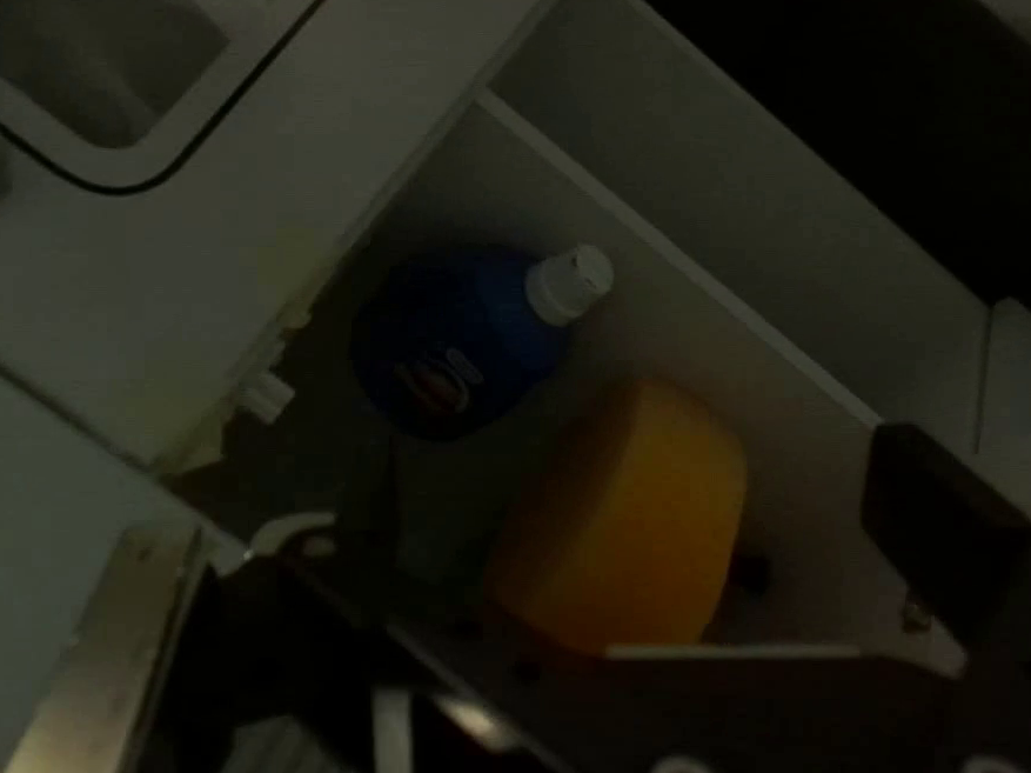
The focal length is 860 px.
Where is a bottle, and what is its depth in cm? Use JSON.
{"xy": [460, 330], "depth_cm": 32.6}
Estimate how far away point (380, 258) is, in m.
0.359
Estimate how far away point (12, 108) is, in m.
0.181
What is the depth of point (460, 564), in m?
0.435
